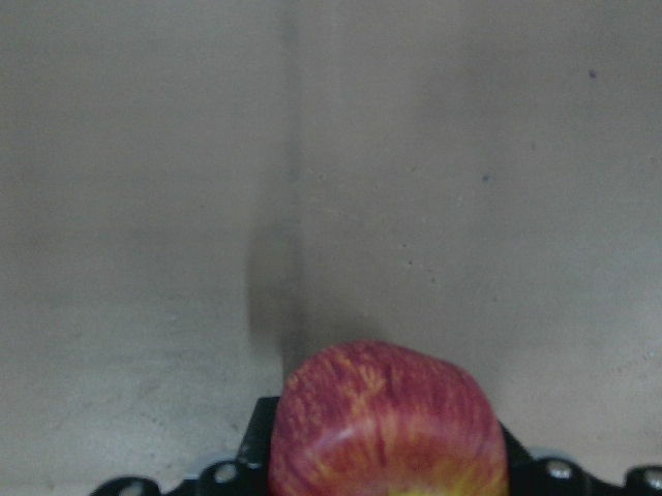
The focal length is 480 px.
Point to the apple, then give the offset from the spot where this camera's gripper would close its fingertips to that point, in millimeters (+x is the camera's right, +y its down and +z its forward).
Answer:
(388,420), offset (0, -19, -52)

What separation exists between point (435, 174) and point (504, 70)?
0.039 metres

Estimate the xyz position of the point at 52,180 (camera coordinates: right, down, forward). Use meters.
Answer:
(-0.088, -0.022, 0.151)

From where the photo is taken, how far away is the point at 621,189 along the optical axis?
0.160 metres

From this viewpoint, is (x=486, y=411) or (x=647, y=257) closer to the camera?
(x=486, y=411)

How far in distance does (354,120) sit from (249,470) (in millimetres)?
105

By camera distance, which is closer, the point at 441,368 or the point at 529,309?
the point at 441,368

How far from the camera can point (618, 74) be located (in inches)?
6.13

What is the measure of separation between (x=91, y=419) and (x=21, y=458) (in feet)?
0.091

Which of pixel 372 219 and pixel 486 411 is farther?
pixel 372 219

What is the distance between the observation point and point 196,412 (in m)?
0.161

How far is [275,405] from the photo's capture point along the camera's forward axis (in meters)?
0.146

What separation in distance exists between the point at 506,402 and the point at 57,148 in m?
0.170

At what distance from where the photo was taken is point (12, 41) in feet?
0.478

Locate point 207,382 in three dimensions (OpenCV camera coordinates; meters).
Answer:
(-0.042, 0.044, 0.160)

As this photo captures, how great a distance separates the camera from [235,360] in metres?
0.159

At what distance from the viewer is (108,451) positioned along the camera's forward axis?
0.528ft

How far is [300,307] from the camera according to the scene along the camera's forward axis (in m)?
0.159
